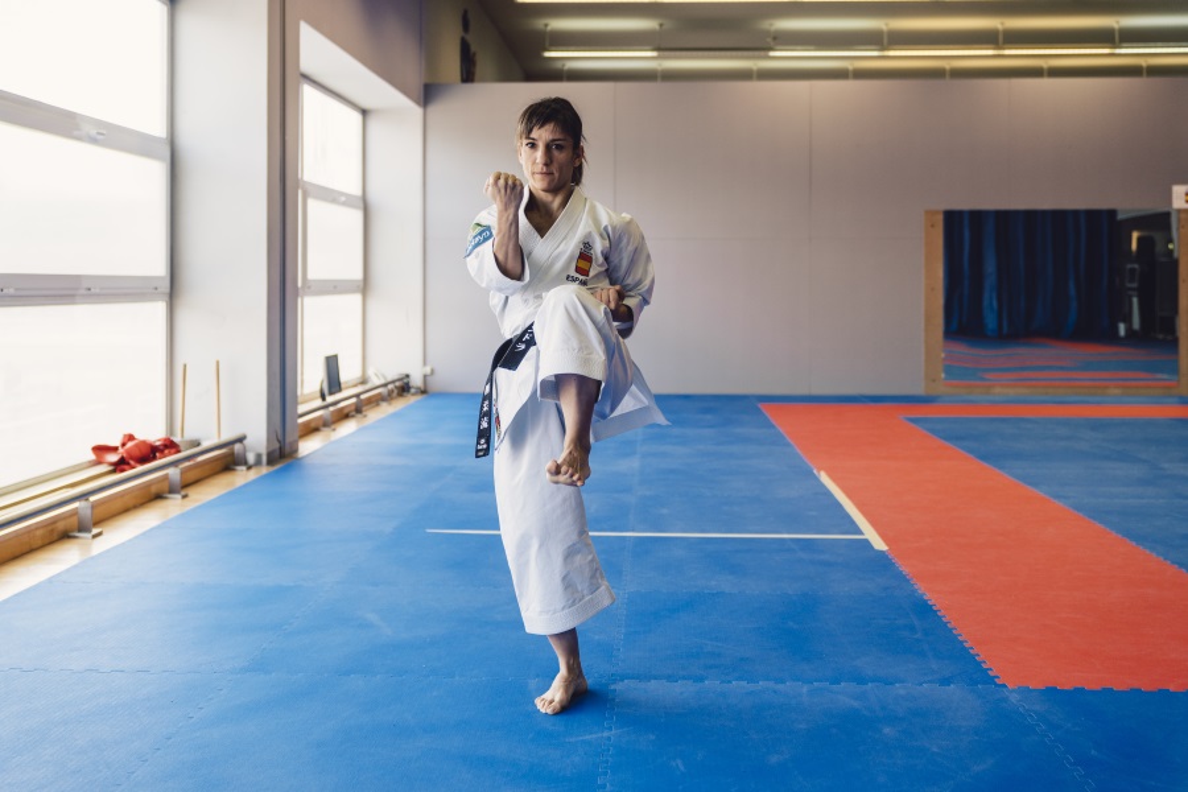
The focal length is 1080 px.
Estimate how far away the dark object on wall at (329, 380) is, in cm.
817.2
